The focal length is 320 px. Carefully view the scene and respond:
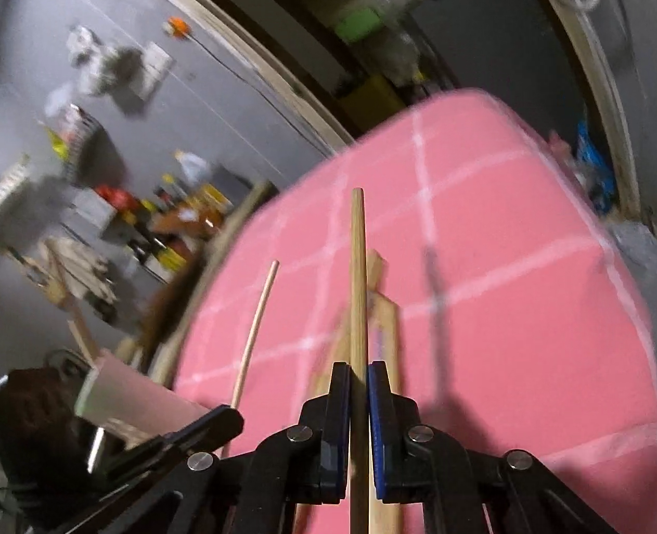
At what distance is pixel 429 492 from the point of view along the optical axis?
5.8 cm

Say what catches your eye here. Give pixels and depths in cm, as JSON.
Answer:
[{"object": "thicker brown chopstick", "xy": [357, 279], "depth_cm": 15.0}]

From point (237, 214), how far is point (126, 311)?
534mm

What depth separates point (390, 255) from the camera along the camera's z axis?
0.765ft

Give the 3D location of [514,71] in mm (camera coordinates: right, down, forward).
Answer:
(604, -677, 794)

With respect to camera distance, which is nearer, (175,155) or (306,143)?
(306,143)

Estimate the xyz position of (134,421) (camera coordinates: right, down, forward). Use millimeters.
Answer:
(-176, 131, 221)

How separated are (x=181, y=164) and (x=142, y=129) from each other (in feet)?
0.618

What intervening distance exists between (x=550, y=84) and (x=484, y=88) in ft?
0.849

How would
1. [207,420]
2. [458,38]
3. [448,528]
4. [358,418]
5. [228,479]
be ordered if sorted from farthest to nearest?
[458,38] → [207,420] → [358,418] → [228,479] → [448,528]

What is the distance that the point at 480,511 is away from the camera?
45 mm

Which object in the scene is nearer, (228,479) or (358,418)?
(228,479)

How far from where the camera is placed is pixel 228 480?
65 millimetres

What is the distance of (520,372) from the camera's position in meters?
0.113

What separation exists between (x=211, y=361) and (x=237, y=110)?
0.679 m

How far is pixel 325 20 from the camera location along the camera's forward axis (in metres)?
1.492

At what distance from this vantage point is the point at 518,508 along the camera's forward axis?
1.77 inches

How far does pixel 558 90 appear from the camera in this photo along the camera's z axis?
77.7cm
